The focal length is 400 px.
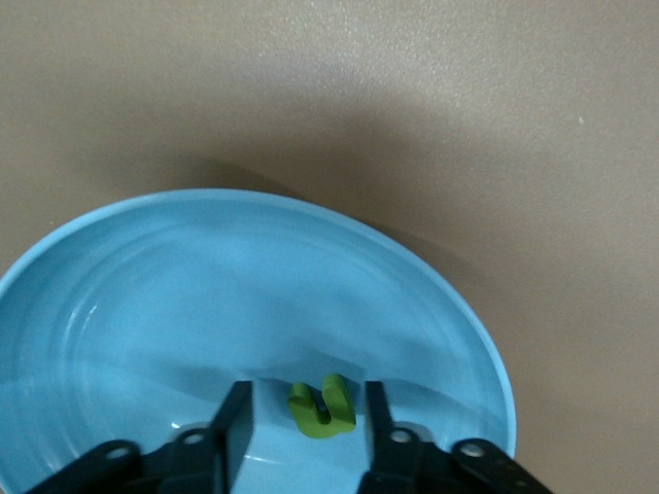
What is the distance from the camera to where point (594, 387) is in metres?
0.162

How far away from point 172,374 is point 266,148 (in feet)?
0.317

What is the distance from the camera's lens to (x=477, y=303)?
5.94 inches

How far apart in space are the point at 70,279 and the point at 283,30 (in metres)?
0.109

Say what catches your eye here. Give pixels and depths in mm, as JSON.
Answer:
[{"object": "green letter", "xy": [322, 407], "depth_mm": 163}, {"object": "blue plate", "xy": [154, 268], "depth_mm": 141}]

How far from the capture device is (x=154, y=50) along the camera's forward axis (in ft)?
0.409

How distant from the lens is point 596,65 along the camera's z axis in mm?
121

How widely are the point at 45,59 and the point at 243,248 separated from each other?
8.7cm

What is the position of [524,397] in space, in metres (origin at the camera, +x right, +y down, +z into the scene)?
(0.080, 0.061, 0.165)

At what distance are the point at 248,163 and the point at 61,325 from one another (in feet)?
0.303

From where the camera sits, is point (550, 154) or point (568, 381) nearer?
point (550, 154)

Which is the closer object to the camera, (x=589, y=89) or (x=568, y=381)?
(x=589, y=89)

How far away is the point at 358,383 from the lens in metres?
0.159

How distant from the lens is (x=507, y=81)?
0.124 m

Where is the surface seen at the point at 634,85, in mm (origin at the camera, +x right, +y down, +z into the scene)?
(94, -51, 123)

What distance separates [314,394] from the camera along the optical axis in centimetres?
16.2

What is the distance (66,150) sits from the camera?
5.39 inches
